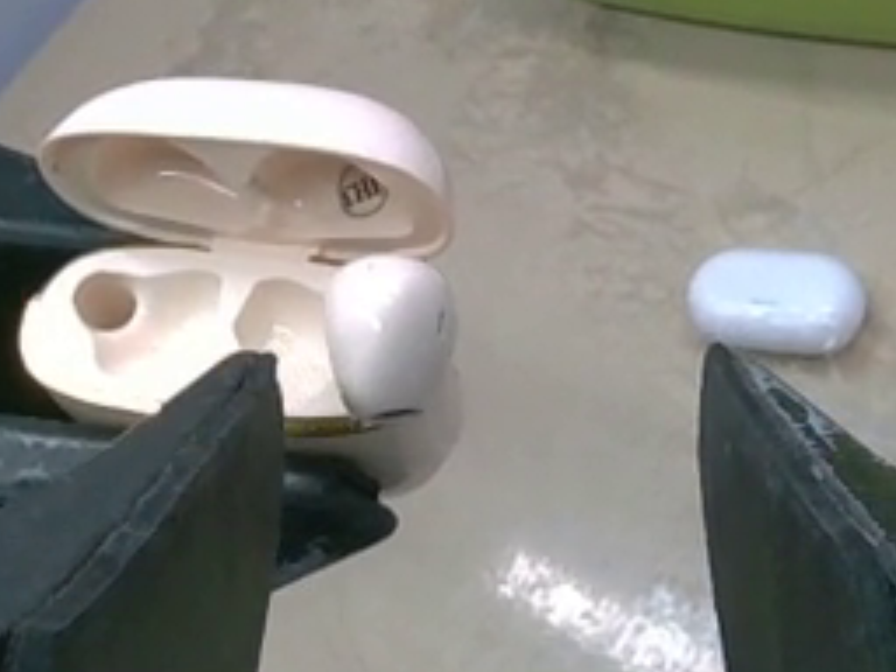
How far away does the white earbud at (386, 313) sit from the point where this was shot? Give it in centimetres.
15.2 cm

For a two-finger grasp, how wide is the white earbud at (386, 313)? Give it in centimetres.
1.5 cm

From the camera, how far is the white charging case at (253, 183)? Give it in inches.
6.6 in

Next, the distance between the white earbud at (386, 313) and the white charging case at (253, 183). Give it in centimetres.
2.7 cm

